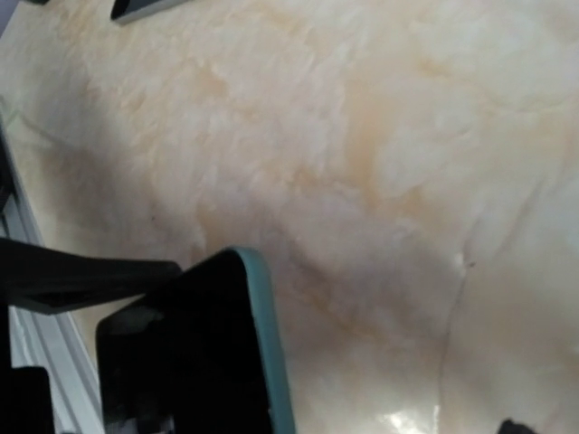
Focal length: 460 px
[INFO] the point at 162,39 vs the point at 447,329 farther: The point at 162,39
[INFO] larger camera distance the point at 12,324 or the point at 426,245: The point at 12,324
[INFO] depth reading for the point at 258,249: 0.215 m
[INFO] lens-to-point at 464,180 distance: 0.164 m
